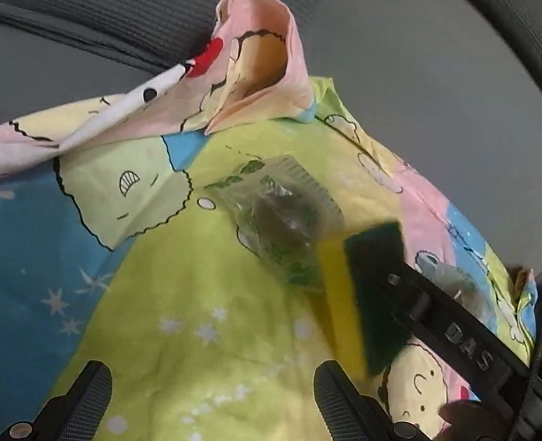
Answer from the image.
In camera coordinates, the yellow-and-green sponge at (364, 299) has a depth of 0.183 m.
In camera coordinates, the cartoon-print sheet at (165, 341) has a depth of 0.160 m.
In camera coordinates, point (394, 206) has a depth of 0.394 m.
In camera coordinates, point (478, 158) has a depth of 0.469 m.
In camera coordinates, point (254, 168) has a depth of 0.219 m.
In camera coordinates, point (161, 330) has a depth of 0.163 m.
